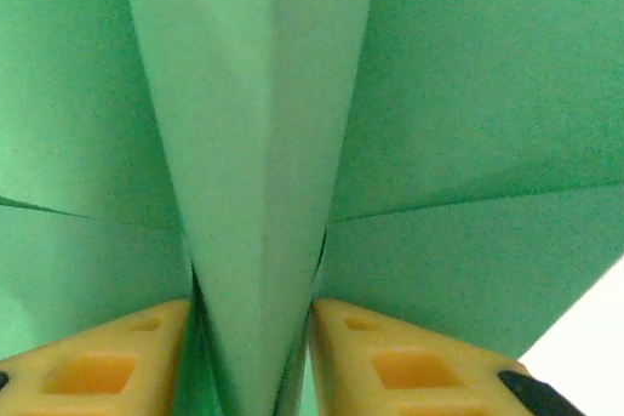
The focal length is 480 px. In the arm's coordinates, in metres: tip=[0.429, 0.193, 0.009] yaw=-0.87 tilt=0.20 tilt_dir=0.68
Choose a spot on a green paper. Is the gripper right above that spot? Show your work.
Green paper: at (484, 273)
Spot straight below the gripper: (254, 322)
Offset right in the image ≈ 0.040 m
Offset up in the image ≈ 0.013 m
Image right, in the arm's axes = (cos(yaw), sin(yaw)) = (cos(-0.87), sin(-0.87)) = (0.645, -0.764)
Image up, in the arm's axes = (-sin(yaw), cos(yaw)) = (0.764, 0.645)
Move = offset right * image right + offset up * image up = 0.040 * (0.645, -0.764) + 0.013 * (0.764, 0.645) = (0.036, -0.022) m
Target = tip + move = (0.429, 0.193) + (0.036, -0.022) = (0.465, 0.171) m
Distance to move = sqrt(0.036^2 + (-0.022)^2) = 0.042 m
Lined up (within 0.02 m)? 0.042 >= 0.02, so no
